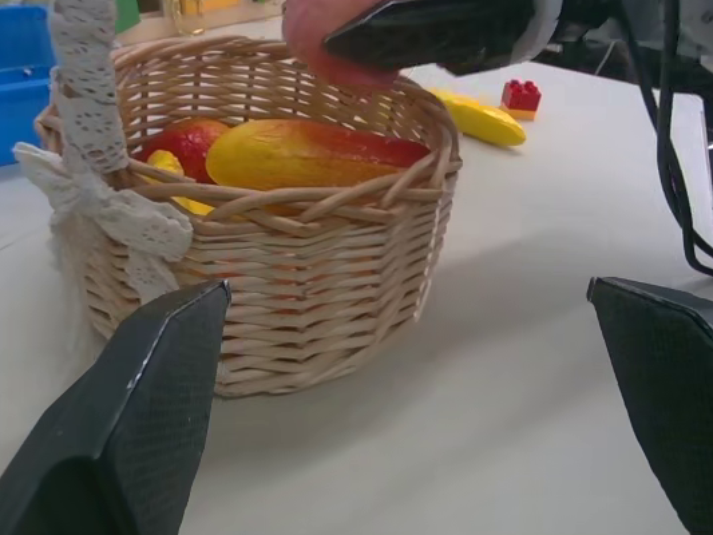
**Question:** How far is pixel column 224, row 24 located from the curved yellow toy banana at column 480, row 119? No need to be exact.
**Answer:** 42 centimeters.

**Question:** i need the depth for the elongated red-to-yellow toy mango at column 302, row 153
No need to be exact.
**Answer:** 25 centimeters.

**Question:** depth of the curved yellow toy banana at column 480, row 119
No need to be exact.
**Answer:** 50 centimeters.

